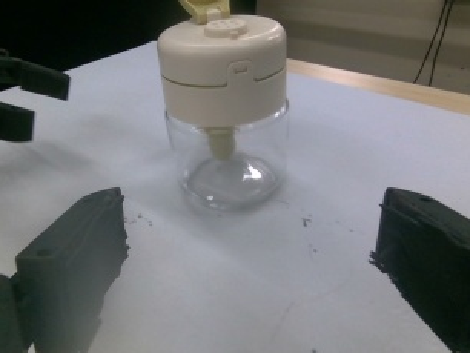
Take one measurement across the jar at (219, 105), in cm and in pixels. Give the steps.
Physical size ≈ 7.7 cm
Endpoints: (166, 107), (287, 104)
Apparent size = √((287 − 166)² + (107 − 104)²) = 121 px
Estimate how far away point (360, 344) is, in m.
0.160
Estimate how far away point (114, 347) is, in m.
0.168
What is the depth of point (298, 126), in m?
0.327
